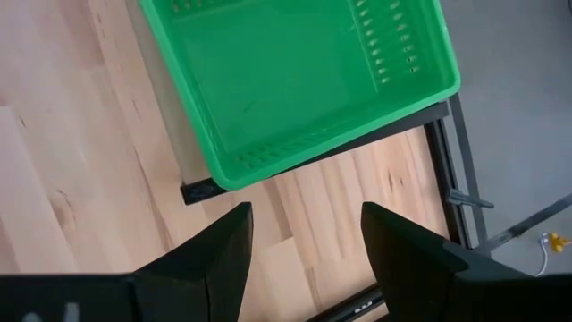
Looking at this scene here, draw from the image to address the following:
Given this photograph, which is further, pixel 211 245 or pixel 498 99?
pixel 498 99

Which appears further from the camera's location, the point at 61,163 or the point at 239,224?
the point at 61,163

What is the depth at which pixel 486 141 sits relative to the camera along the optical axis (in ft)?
5.627

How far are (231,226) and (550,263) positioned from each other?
2.633 m

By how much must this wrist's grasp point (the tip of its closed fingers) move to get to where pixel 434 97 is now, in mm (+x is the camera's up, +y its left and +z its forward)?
(58, -80, 64)

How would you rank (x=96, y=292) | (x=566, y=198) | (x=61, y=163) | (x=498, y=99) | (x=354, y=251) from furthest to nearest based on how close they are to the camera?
(x=566, y=198) → (x=498, y=99) → (x=354, y=251) → (x=61, y=163) → (x=96, y=292)

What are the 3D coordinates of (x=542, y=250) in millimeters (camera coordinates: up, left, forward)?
(-576, -1693, 1884)

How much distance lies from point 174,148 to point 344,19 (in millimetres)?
226

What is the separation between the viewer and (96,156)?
1.001 ft

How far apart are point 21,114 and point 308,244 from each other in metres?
0.349

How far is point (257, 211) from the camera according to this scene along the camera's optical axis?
1.196ft

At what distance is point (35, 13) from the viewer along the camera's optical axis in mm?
284

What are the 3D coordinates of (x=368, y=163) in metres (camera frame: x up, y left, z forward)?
(0.000, -0.120, 0.416)

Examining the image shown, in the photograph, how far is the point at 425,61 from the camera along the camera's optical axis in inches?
7.05

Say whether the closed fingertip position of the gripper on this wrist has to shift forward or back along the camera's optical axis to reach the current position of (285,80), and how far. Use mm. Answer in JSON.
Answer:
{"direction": "forward", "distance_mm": 95}

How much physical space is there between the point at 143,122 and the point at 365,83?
0.241 meters

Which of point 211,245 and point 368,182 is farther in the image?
point 368,182

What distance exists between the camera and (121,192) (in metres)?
0.314

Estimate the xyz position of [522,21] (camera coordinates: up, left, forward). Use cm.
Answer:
(90.6, -150.9, 181.8)

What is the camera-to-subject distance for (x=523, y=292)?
0.044 m

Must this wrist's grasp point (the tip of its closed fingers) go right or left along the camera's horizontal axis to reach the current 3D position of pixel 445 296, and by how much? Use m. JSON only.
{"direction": "right", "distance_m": 0.024}

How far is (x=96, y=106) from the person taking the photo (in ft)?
0.995

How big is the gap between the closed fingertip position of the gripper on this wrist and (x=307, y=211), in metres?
0.282

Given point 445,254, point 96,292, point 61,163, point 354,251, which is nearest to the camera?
point 96,292

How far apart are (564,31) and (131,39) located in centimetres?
274.4

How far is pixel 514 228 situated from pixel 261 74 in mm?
2216

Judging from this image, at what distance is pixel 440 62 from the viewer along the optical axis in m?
0.172
